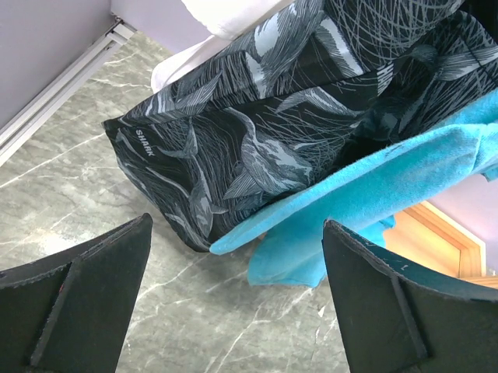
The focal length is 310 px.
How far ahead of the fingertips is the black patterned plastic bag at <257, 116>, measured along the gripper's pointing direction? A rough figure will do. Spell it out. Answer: Seven centimetres
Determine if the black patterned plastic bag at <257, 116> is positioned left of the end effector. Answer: No
